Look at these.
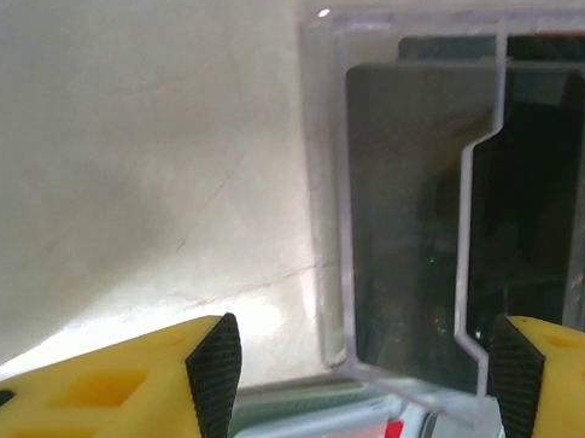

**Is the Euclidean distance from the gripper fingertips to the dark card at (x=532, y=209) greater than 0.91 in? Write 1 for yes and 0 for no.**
1

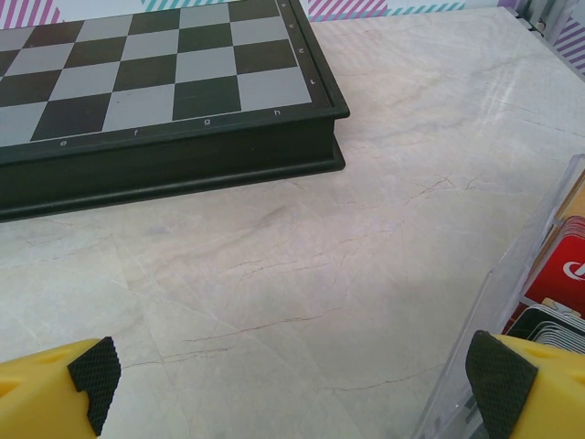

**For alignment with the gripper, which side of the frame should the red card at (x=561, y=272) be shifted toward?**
left

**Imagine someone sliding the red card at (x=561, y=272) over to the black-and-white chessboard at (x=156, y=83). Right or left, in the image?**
left

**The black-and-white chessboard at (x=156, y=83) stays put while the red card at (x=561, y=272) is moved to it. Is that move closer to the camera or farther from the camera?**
farther

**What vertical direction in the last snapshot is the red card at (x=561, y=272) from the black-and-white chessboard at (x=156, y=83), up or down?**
down

